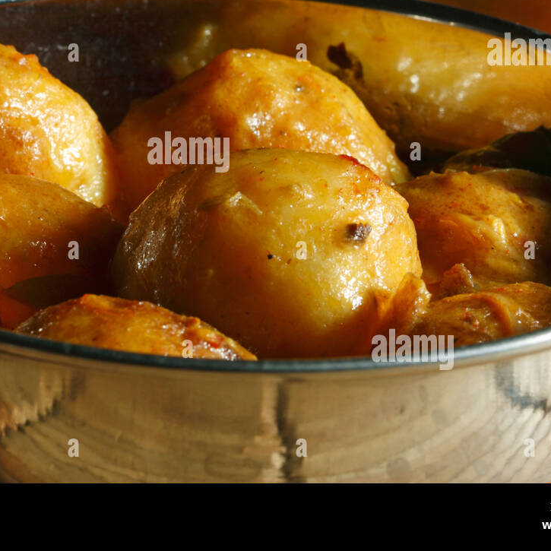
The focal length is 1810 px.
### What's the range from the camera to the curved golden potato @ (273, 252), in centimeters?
25.3 cm

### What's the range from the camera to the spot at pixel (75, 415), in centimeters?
22.7 cm

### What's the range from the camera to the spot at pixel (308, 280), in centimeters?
25.2 cm

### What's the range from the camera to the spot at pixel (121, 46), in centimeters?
33.9 cm

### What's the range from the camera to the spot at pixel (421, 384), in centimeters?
22.4 cm

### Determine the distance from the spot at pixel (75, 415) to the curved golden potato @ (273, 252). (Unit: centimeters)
4.1 cm

